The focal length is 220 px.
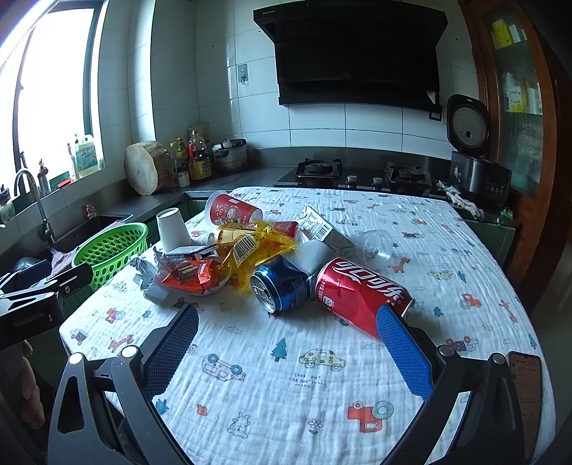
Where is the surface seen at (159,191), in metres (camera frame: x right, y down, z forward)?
(-0.690, -0.286, 1.049)

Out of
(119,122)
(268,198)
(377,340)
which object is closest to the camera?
(377,340)

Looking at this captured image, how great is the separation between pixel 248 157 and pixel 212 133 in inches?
13.62

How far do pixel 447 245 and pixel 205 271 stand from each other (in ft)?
1.521

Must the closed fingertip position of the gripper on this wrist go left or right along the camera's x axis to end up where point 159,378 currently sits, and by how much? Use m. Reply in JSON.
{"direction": "left", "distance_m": 0.050}

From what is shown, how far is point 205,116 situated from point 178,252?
132.8 cm

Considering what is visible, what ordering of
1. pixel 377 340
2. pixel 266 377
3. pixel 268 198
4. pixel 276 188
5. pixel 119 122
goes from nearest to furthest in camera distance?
1. pixel 266 377
2. pixel 377 340
3. pixel 268 198
4. pixel 276 188
5. pixel 119 122

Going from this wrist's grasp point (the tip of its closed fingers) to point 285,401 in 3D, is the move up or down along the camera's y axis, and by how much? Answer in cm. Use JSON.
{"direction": "down", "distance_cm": 11.4}

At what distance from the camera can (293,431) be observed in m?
0.142

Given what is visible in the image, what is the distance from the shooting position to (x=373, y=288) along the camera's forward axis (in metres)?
0.213

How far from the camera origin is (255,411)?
16.2 cm

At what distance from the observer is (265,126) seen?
3.984ft

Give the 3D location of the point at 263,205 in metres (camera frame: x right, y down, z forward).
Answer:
(-0.064, -0.112, 0.643)

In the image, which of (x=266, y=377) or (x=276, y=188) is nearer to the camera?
(x=266, y=377)

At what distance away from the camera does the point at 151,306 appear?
0.293m

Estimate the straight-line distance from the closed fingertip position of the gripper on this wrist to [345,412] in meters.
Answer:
0.133

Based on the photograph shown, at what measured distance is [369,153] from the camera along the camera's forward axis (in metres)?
1.100

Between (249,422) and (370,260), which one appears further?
(370,260)

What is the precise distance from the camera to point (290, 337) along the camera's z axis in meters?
0.242

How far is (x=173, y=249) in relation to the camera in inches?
16.79

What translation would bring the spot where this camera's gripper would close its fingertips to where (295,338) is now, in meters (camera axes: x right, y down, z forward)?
(0.011, 0.075, 0.111)

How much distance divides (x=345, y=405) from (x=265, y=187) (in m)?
0.773

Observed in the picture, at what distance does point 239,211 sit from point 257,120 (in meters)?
1.024

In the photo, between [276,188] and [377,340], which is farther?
[276,188]

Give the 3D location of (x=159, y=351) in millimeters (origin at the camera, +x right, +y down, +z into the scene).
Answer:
(-49, 42, 68)

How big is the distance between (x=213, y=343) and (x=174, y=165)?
41.95 inches

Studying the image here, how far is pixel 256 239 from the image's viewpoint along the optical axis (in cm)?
29.0
